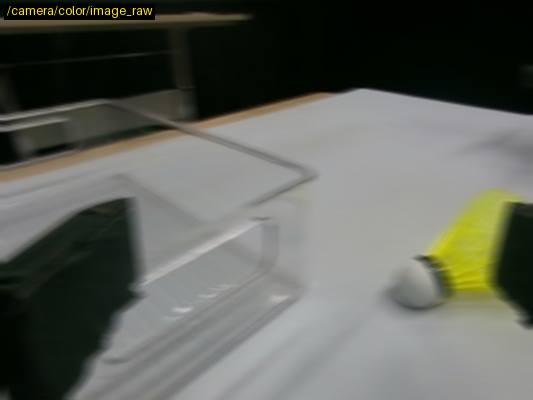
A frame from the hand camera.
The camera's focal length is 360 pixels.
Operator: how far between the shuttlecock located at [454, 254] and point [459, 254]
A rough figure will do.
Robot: 3 millimetres
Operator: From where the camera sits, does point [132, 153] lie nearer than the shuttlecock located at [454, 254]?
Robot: No
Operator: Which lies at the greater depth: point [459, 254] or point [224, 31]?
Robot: Point [224, 31]
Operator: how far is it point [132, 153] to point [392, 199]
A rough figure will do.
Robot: 246 millimetres
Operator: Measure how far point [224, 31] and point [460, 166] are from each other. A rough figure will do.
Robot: 1377 millimetres
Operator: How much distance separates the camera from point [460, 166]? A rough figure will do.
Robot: 389 millimetres
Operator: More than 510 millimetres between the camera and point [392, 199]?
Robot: No
